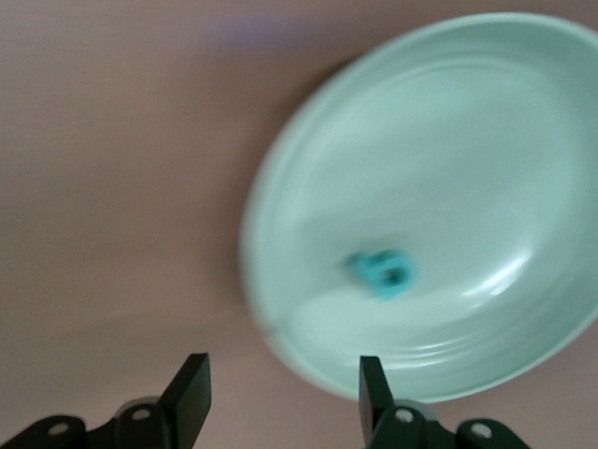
L/R of the green plate at (526, 169) w.r.t. gripper	right
the green plate at (526, 169) offset from the jaw tips along pointing direction (mm)	51
the green plate at (526, 169) offset above or below gripper aim (wrist camera) (mm)	82 up
